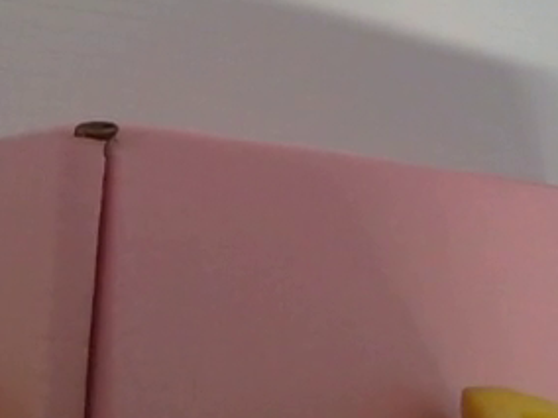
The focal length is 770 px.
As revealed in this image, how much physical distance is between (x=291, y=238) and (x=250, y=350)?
1.3 cm

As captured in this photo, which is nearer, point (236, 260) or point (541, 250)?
point (236, 260)

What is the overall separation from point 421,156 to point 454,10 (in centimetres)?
3.5

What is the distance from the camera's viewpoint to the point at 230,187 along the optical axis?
0.083 m

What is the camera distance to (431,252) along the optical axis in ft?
0.331

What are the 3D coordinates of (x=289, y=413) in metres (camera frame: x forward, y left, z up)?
(0.085, -0.001, -0.022)

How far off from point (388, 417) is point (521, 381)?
2.5cm

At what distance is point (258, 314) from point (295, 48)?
0.075m

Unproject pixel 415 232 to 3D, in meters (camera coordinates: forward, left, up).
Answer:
(0.100, -0.017, -0.003)

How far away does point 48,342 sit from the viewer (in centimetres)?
7.3

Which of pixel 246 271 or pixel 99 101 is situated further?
pixel 99 101

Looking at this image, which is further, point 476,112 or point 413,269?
point 476,112

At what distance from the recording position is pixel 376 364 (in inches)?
3.65

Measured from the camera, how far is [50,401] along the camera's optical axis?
0.073 m

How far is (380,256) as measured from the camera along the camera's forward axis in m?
0.095

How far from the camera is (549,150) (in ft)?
0.673

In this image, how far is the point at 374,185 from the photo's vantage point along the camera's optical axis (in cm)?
9.6

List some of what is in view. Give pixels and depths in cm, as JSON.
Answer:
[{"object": "paper box", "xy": [358, 338], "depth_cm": 9.1}]
